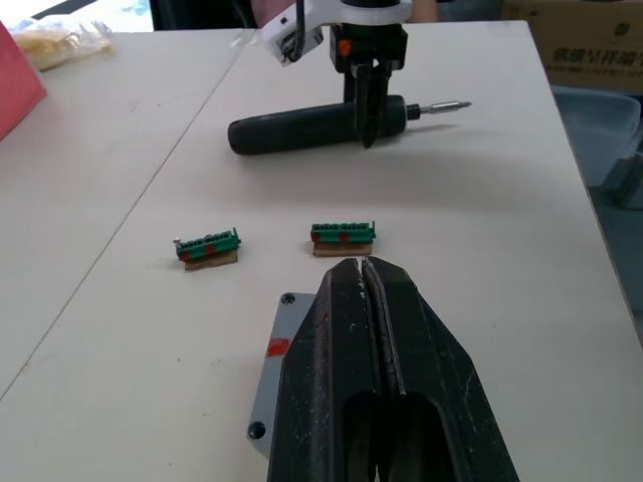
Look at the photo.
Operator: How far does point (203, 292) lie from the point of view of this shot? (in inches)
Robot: I'd estimate 11 in.
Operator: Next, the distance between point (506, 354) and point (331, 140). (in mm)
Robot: About 241 mm, straight-line.
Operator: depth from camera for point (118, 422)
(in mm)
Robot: The camera is 230 mm from point (118, 422).
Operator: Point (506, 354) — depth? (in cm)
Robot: 24 cm or so.
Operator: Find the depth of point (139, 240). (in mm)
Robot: It's roughly 328 mm from the lens.
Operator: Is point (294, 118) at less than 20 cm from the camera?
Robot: Nope.
